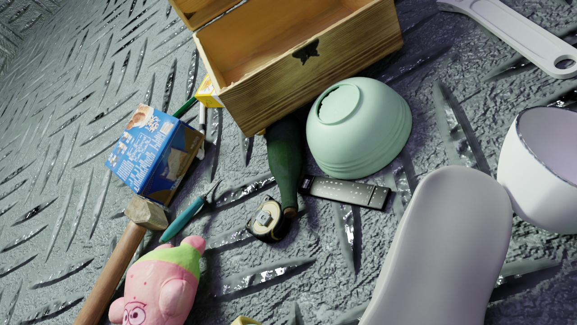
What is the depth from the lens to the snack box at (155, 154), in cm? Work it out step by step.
Edges: (176, 117), (134, 192)
Real size across the line of sight ≈ 17.2 cm
Apparent size = √((176 - 134)² + (192 - 117)²) = 86 px
Focal length ≈ 410 px
Distance = focal length · real size / apparent size = 410 · 17.2 / 86 = 82.0 cm
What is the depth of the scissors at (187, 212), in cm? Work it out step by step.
Edges: (221, 180), (159, 242)
Real size across the line of sight ≈ 14.6 cm
Apparent size = √((221 - 159)² + (242 - 180)²) = 88 px
Distance = focal length · real size / apparent size = 410 · 14.6 / 88 = 68.0 cm
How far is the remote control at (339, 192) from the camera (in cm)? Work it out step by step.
Edges: (299, 185), (387, 199)
Real size across the line of sight ≈ 11.9 cm
Apparent size = √((387 - 299)² + (199 - 185)²) = 89 px
Distance = focal length · real size / apparent size = 410 · 11.9 / 89 = 54.8 cm
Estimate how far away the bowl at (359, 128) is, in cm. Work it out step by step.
Edges: (306, 128), (411, 128)
Real size across the line of sight ≈ 14.4 cm
Apparent size = 411 - 306 = 105 px
Distance = focal length · real size / apparent size = 410 · 14.4 / 105 = 56.2 cm
